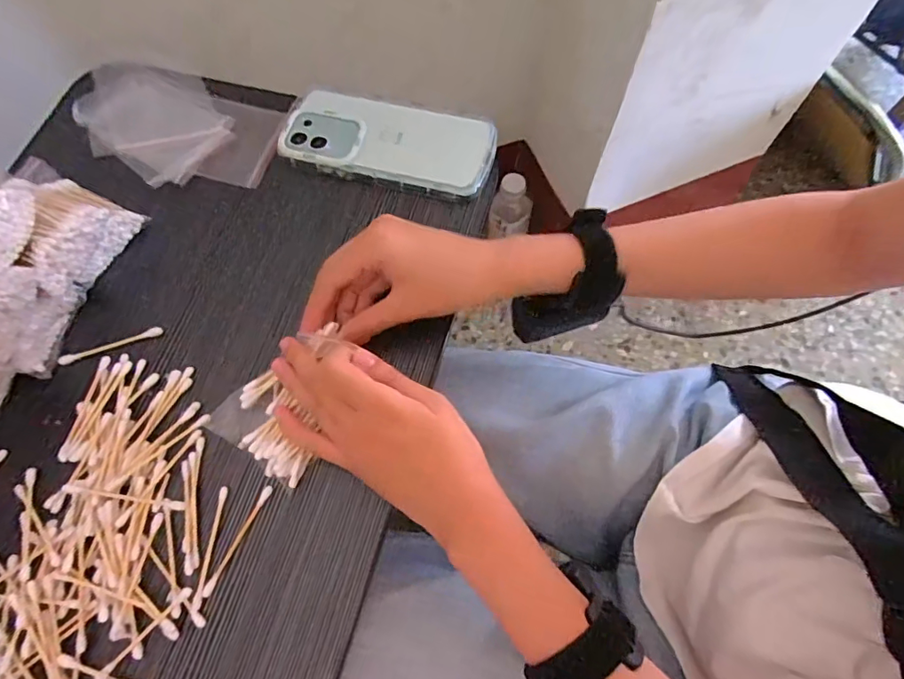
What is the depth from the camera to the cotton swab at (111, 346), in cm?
35.1
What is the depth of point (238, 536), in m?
0.306
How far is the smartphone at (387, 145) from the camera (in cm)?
40.4
